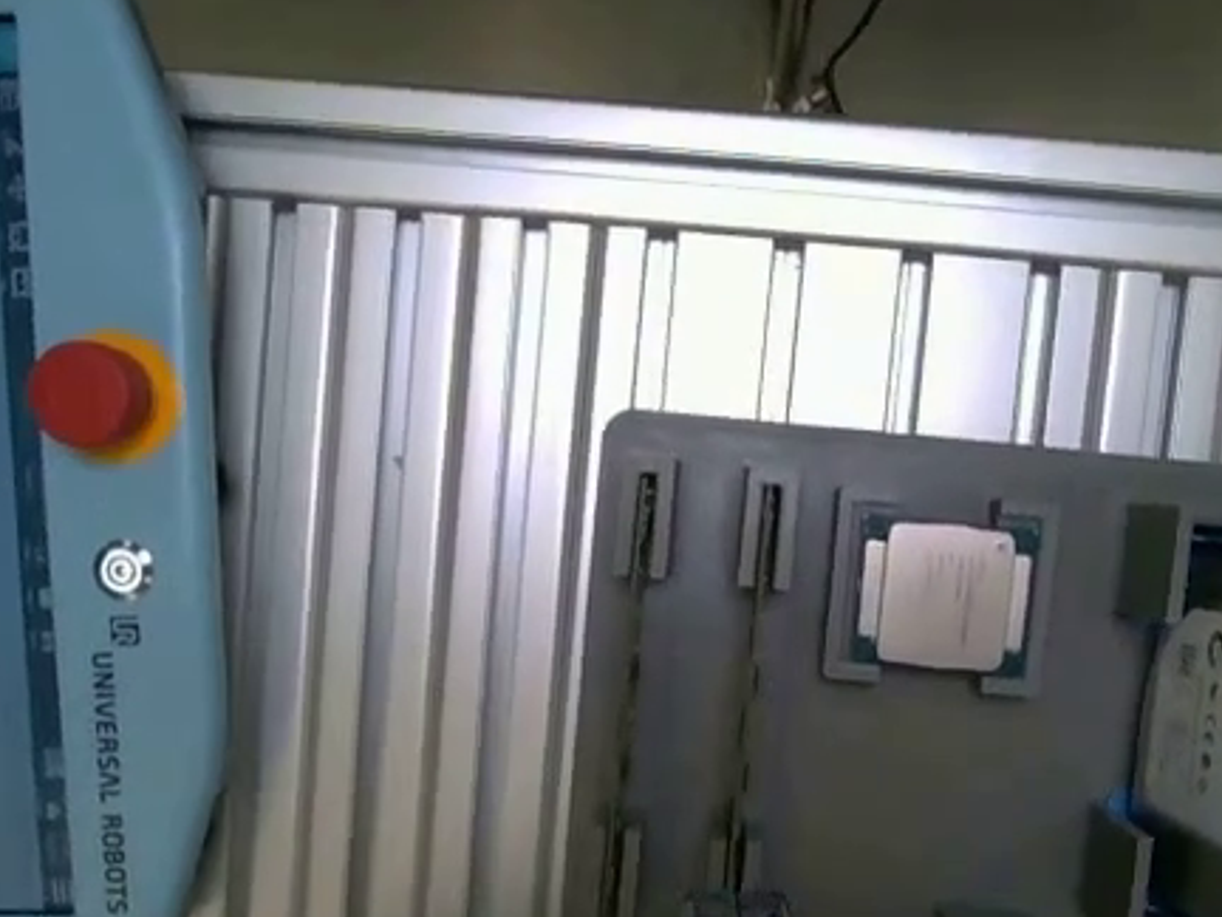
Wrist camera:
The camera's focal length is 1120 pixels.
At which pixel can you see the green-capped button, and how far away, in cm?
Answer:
There isn't a green-capped button in this view.
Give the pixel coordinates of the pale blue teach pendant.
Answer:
column 128, row 258
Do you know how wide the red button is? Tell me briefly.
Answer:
Something like 3.1 centimetres.
